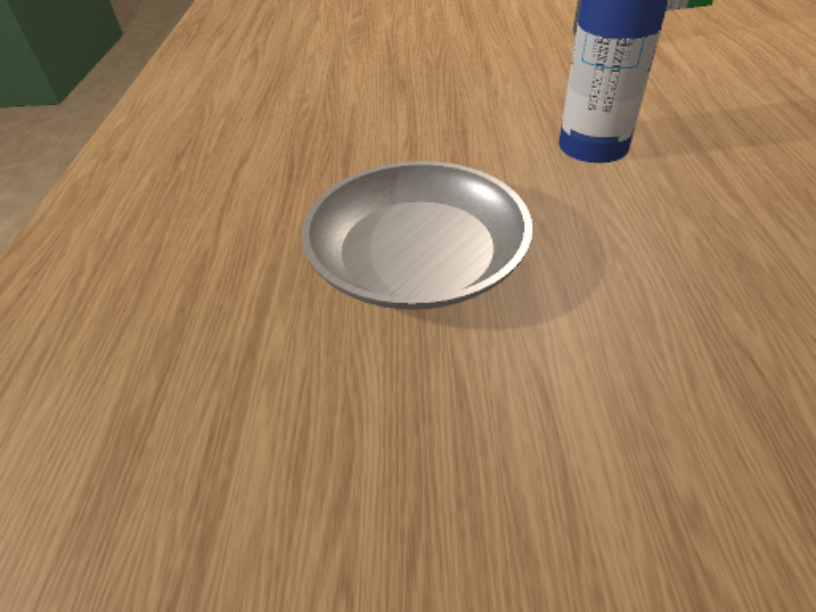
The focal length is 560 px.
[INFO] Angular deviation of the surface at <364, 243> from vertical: 90 deg
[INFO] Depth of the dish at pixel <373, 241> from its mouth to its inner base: 2cm
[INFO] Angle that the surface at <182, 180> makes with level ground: 0 deg
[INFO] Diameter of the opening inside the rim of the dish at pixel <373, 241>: 12cm
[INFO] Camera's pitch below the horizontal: 45 deg
